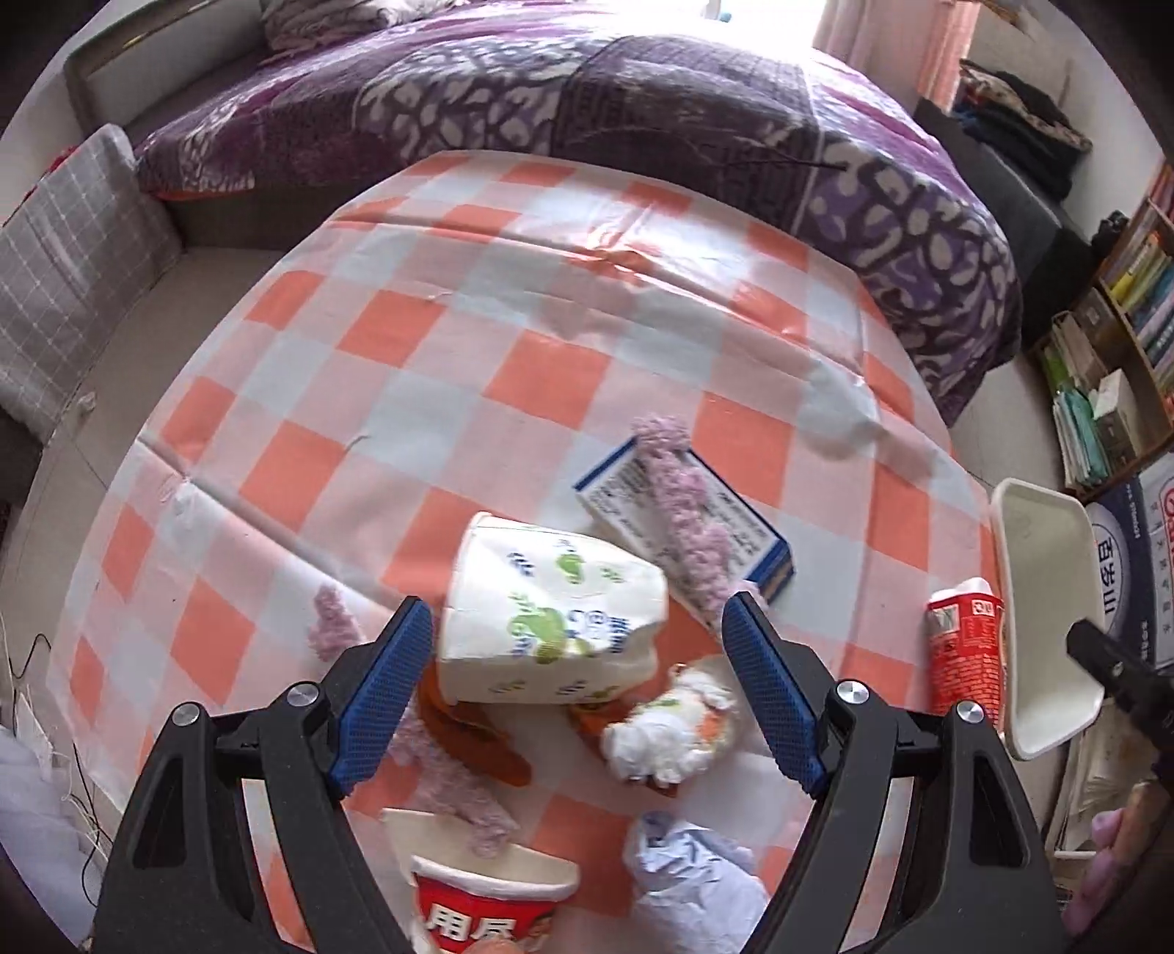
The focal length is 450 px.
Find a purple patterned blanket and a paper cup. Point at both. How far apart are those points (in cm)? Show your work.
Purple patterned blanket: pixel (797, 140), depth ≈ 29.8 cm
Paper cup: pixel (548, 617), depth ≈ 15.6 cm
Difference in the image plane ≈ 43.5 cm
Depth difference = 29.8 - 15.6 = 14.2 cm
Total distance = √(difference in the image plane² + depth difference²) = √(43.5² + 14.2²) = 45.8 cm
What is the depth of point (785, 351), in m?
0.253
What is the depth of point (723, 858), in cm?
12.6
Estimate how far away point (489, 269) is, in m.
0.275
